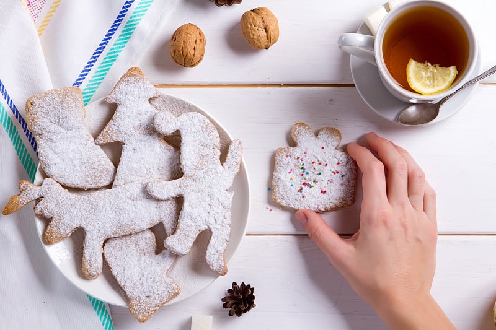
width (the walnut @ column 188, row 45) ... 1.3 inches
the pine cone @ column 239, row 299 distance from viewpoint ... 26.4 inches
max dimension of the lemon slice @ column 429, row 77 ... 1.6 inches
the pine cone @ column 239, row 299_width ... 1.1 inches
